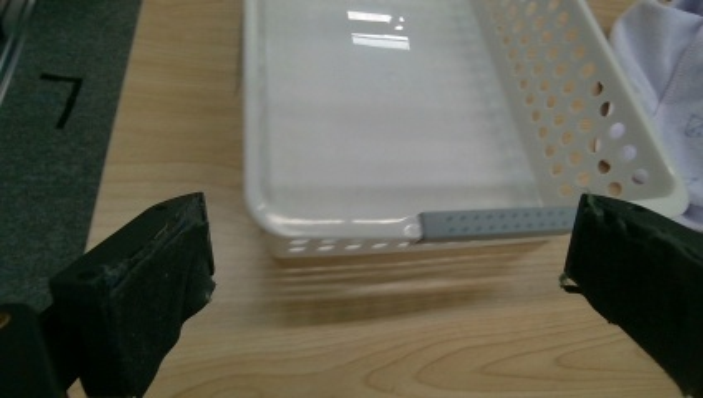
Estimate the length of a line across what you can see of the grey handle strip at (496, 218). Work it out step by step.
Actual size ~ 1.2 cm
Endpoints: (496, 209), (497, 237)
Size in the image = sqrt((497 - 496)**2 + (237 - 209)**2) = 28 px
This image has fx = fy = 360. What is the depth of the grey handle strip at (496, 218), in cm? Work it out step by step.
Distance = focal length * actual size / size in the image = 360 * 1.2 / 28 = 15.4 cm
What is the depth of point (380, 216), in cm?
22.7
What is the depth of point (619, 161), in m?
0.20
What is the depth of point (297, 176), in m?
0.23
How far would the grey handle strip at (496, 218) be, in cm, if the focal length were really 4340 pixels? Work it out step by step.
Distance = focal length * actual size / size in the image = 4340 * 1.2 / 28 = 186.0 cm
